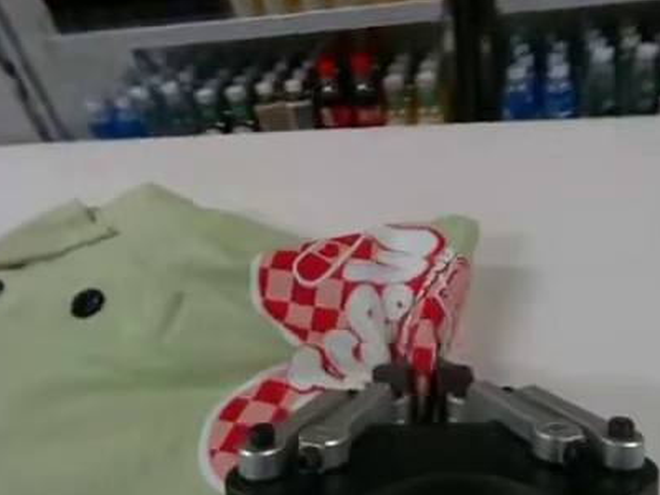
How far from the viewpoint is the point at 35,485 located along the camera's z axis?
23.3cm

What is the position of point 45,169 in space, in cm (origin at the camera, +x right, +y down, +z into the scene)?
(-22.3, -6.2, 47.1)

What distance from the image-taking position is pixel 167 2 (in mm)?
1206

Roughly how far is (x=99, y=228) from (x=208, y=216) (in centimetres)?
7.3

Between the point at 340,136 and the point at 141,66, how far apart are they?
126.9 centimetres

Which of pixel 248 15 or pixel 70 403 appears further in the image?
pixel 248 15

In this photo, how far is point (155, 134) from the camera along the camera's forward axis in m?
1.384

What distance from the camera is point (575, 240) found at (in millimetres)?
272

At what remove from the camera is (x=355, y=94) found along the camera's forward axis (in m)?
1.180

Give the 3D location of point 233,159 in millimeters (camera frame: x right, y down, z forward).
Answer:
(-70, -65, 422)

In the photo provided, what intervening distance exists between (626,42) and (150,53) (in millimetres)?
1177

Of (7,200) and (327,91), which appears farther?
(327,91)

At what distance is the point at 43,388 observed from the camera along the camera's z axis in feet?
0.893

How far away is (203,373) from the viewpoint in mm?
272

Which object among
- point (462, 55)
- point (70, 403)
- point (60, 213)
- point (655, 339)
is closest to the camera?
point (655, 339)

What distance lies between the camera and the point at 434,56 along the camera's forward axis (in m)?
1.198

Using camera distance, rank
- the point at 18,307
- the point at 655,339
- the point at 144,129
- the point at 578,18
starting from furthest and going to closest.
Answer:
the point at 144,129 > the point at 578,18 > the point at 18,307 > the point at 655,339

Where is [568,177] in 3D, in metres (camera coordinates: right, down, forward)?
(0.145, -0.043, 0.317)

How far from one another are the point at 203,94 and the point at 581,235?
3.807 feet

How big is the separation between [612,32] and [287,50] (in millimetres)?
764

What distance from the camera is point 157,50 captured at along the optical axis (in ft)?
5.012

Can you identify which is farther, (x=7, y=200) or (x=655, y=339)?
(x=7, y=200)

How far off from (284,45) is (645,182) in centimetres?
123.2
